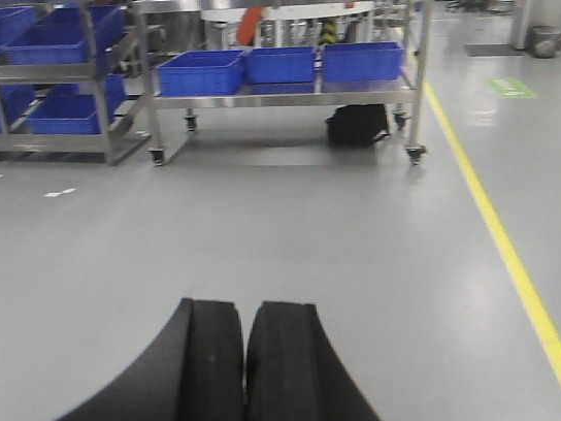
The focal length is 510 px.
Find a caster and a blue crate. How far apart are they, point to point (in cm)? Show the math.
Caster: at (415, 152), depth: about 271.6 cm
Blue crate: at (358, 61), depth: about 295.1 cm
Gap in the image plane: about 60.6 cm
Depth gap = 295.1 - 271.6 = 23.5 cm
Distance = sqrt(gap in the image plane^2 + depth gap^2) = sqrt(60.6^2 + 23.5^2) = 65.0 cm
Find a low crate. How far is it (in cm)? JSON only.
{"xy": [210, 71], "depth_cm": 283.1}
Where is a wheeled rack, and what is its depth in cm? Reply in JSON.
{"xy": [405, 90], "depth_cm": 261.3}
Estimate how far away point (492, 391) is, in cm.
128.3
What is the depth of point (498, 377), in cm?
132.6
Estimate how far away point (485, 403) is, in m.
1.249
